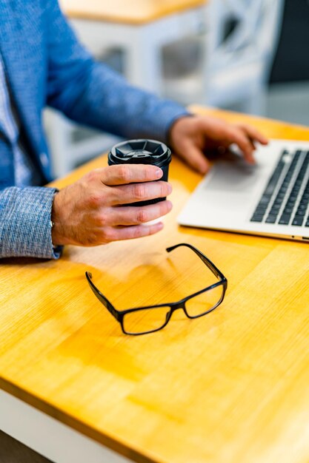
> Estimate the black coffee cup's real width, not how big it looks in the image.
The black coffee cup: about 8.6 centimeters.
> Figure out the length of the eyeglasses.
Roughly 13.4 centimeters at its longest.
> What size is the black eyeglass frame along its longest edge?
Around 14.1 centimeters long.
